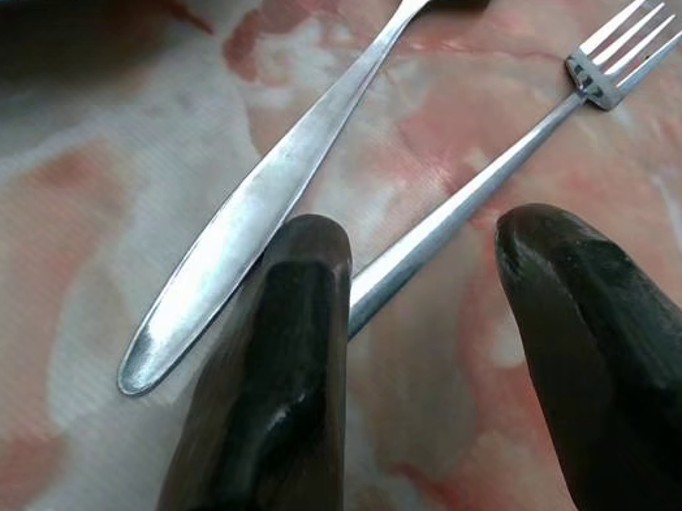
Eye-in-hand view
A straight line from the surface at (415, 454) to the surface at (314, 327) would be 5 cm long.
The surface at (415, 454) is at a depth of 11 cm.
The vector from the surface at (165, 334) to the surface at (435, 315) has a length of 6 cm.
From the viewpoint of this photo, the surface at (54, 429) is 9 cm away.
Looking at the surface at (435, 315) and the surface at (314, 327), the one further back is the surface at (435, 315).
